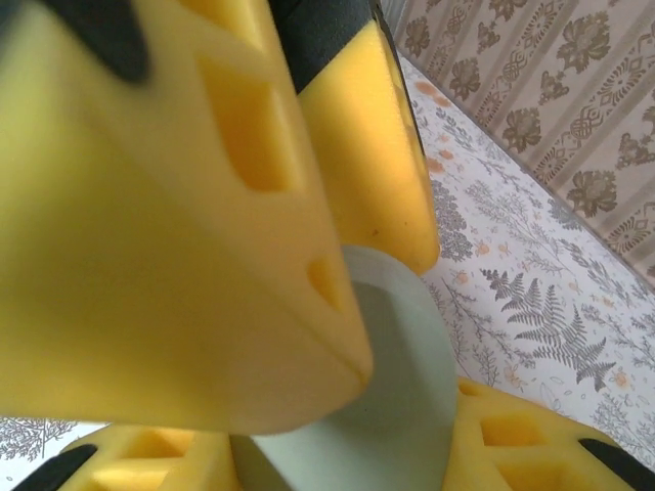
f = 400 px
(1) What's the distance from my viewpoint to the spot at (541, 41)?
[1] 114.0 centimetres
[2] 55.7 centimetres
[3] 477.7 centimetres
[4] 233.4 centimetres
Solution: [2]
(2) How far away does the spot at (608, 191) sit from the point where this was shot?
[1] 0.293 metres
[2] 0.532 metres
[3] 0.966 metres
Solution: [2]
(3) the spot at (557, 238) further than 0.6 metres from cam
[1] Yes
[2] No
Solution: [2]
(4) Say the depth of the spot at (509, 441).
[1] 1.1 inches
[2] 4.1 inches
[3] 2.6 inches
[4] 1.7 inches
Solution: [3]
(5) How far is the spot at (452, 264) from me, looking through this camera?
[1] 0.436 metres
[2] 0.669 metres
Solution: [1]
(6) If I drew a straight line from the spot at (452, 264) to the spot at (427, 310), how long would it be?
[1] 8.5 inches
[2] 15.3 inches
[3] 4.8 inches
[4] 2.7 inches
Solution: [2]
